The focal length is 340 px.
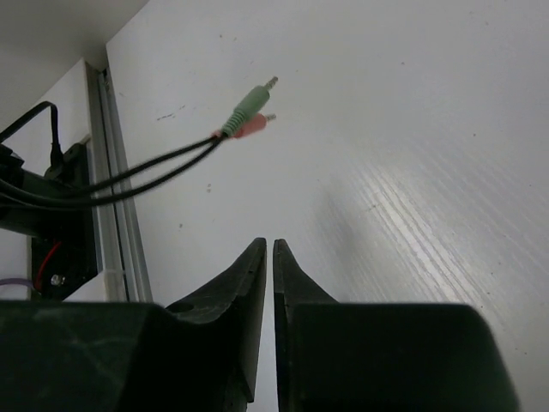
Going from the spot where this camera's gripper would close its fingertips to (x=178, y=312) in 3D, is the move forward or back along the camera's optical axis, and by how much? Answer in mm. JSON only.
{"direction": "back", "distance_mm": 80}

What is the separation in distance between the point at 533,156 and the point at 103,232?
358 millimetres

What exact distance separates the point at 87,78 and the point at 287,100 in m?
0.380

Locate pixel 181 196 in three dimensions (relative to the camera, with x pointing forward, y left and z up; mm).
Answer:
(302, 90, 7)

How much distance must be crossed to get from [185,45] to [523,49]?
0.342 meters

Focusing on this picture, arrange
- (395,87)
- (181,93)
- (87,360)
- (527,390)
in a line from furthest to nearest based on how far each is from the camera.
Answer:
(181,93), (395,87), (527,390), (87,360)

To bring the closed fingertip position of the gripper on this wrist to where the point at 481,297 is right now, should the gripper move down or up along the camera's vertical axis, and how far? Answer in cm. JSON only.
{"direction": "down", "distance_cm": 2.7}

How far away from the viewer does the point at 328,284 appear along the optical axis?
0.675 feet

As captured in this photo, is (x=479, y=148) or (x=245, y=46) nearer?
(x=479, y=148)

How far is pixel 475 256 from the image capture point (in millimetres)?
173

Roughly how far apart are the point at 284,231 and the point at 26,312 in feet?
0.670

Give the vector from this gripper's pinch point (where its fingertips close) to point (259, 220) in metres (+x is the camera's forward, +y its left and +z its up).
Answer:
(0.101, 0.011, 0.007)

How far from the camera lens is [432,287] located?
0.582ft

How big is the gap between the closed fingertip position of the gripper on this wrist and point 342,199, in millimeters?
89

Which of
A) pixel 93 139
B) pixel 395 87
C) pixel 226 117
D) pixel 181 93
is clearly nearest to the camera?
pixel 395 87

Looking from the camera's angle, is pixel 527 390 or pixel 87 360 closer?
pixel 87 360

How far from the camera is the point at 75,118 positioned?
45.3cm

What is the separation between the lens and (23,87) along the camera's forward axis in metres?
0.524

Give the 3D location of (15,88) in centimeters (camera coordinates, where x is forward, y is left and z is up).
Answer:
(52.2, 41.8, 18.0)

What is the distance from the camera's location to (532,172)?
0.175 meters

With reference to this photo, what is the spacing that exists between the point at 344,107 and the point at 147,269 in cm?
21.2

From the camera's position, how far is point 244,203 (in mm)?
262

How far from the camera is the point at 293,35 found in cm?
31.0

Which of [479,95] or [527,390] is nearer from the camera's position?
[527,390]

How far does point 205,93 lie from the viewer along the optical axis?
1.127 feet

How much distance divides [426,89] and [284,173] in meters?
0.113

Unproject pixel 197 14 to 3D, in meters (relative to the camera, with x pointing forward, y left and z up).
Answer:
(0.414, 0.105, 0.235)
